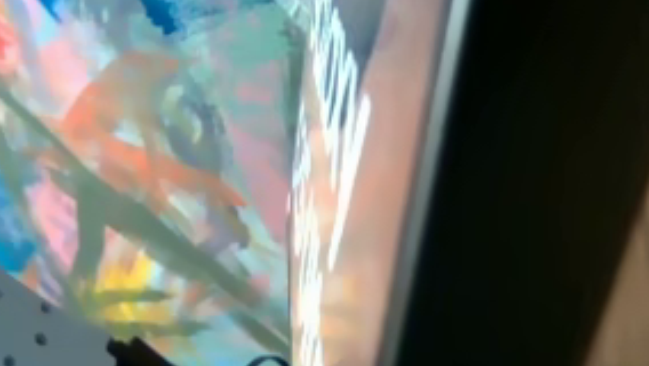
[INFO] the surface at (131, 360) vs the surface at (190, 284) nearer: The surface at (131, 360).
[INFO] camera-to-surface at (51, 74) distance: 1038 mm.
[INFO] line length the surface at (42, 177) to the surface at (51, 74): 205 mm.
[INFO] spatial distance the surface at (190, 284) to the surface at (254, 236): 182 mm.
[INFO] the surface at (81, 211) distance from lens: 1194 mm.
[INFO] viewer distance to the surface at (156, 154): 1068 mm.
